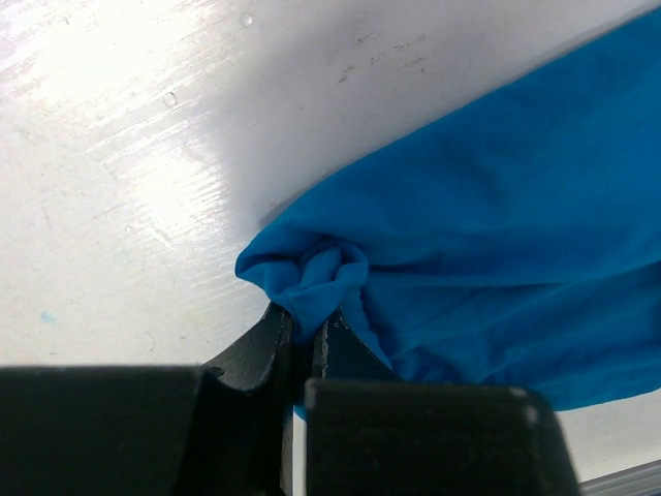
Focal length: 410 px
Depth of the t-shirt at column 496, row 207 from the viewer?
0.141 m
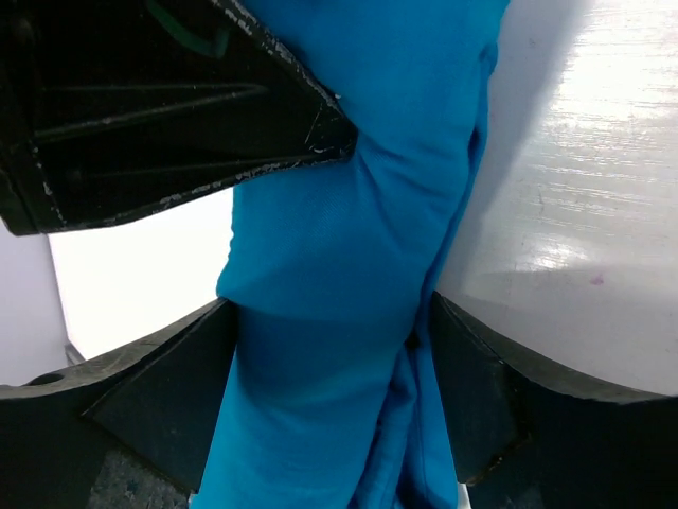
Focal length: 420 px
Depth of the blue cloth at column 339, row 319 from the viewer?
0.130 m
